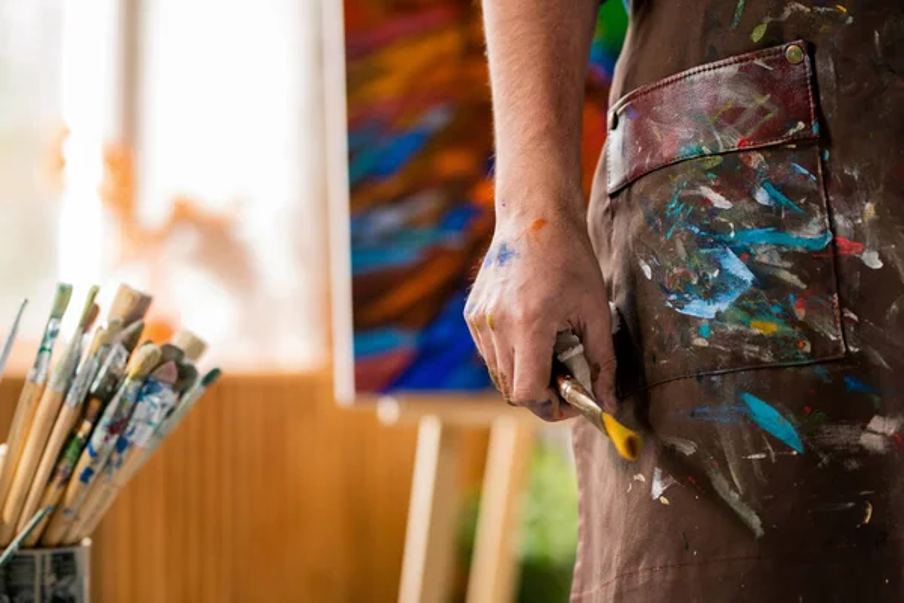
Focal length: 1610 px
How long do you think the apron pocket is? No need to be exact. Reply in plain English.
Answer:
Lengthwise, the apron pocket comes in at around 19 centimeters.
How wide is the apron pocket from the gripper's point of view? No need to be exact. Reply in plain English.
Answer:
The width across the apron pocket works out to 13 centimeters.
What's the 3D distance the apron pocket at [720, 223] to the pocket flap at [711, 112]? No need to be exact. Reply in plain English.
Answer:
Taking depth into account, the apron pocket at [720, 223] and the pocket flap at [711, 112] are 7 centimeters apart.
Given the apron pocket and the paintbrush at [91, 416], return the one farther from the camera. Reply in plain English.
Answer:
Between the apron pocket and the paintbrush at [91, 416], the object deeper in the scene is the paintbrush.
